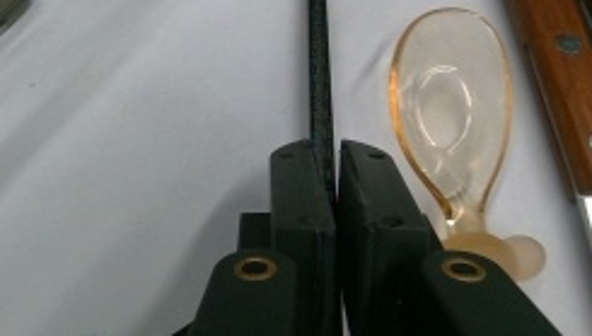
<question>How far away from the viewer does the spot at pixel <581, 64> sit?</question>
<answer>Approximately 123 millimeters.</answer>
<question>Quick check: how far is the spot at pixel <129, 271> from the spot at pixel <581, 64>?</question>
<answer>roughly 112 millimeters</answer>
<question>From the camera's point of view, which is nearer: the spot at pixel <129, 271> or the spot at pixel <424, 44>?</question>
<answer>The spot at pixel <129, 271> is nearer the lens.</answer>
